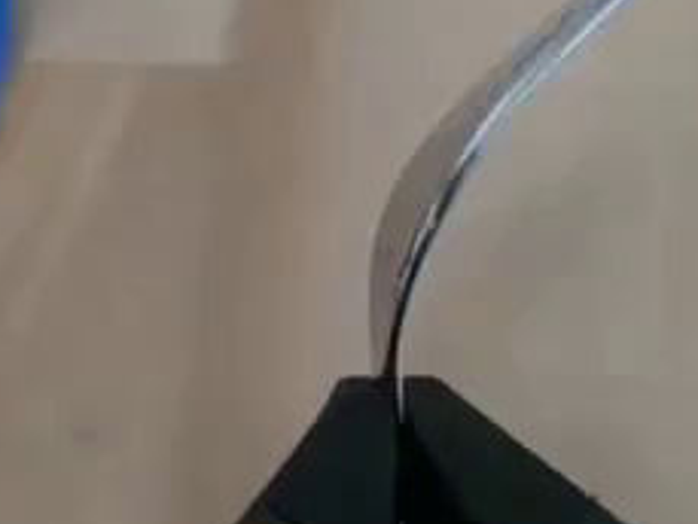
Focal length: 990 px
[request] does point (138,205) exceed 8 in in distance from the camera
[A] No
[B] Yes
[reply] [A] No
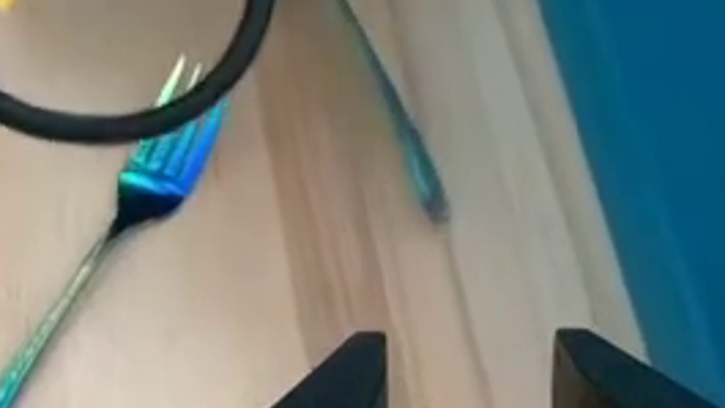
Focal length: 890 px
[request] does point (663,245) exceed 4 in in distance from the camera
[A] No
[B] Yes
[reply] [B] Yes
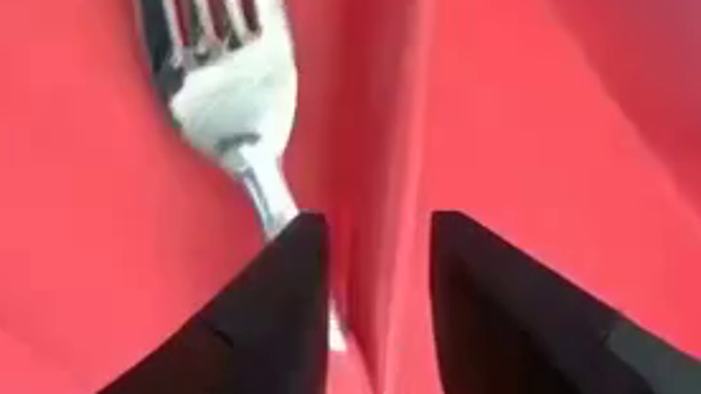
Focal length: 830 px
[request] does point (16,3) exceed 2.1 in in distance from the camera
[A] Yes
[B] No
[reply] [A] Yes
